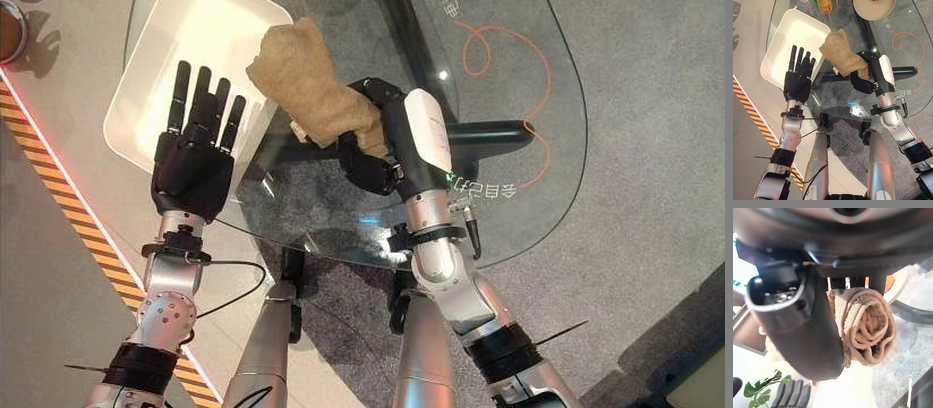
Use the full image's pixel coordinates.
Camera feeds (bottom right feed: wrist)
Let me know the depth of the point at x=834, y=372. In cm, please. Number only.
9.4
